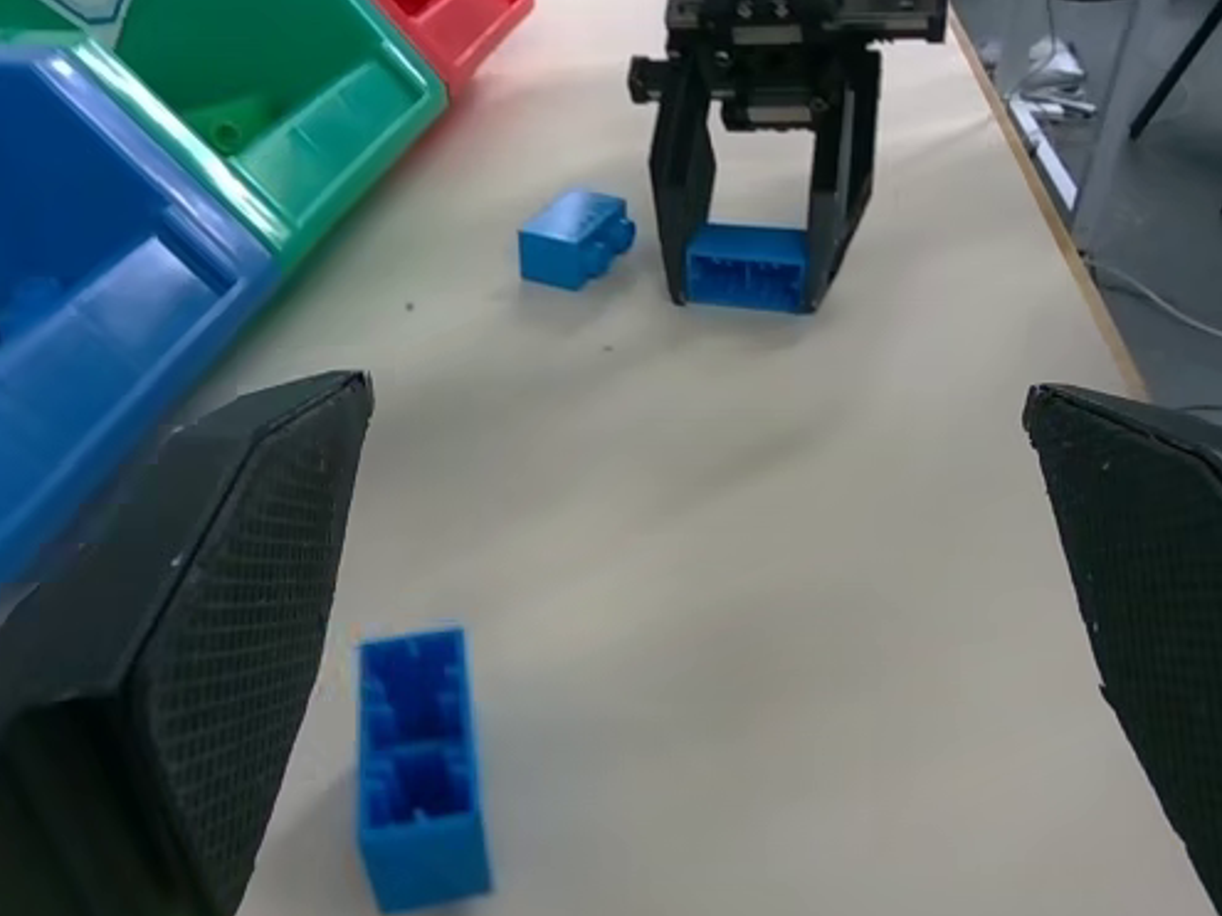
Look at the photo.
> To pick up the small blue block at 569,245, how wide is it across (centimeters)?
2.5 centimeters.
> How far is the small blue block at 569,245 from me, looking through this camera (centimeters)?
27.6 centimeters.
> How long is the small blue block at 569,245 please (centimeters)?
3.7 centimeters.
